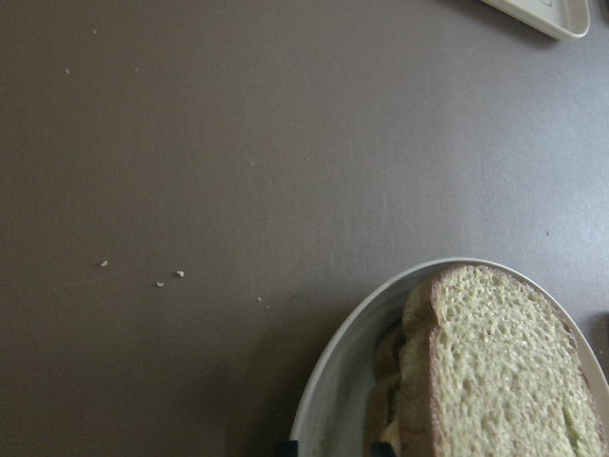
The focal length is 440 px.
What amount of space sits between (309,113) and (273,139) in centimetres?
2.7

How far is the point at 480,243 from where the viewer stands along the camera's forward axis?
0.856ft

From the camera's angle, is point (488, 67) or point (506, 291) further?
point (488, 67)

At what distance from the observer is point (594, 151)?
0.340 metres

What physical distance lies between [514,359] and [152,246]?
0.520ft

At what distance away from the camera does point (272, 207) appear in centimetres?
20.5

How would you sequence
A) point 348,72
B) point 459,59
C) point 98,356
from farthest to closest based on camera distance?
point 459,59 > point 348,72 > point 98,356

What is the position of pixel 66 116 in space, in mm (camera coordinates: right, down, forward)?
(-93, -45, 173)

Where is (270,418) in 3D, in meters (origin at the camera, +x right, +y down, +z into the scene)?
(-0.014, 0.077, 0.182)

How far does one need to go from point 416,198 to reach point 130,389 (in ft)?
0.555

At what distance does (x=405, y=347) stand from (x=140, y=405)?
0.103m

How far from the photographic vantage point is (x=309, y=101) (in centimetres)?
22.8

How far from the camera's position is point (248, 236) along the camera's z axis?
19.6 cm

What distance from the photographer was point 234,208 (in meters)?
0.196

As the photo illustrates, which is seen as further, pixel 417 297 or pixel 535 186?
pixel 535 186

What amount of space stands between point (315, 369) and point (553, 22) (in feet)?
1.119

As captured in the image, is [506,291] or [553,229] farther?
[553,229]

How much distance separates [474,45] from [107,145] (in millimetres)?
249

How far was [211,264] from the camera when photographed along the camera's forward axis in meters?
0.186

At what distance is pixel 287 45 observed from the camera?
230mm

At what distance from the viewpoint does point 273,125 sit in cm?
21.5

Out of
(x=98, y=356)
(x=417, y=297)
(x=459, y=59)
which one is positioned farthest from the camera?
(x=459, y=59)

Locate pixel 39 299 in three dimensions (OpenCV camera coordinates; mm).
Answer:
(-93, 24, 155)
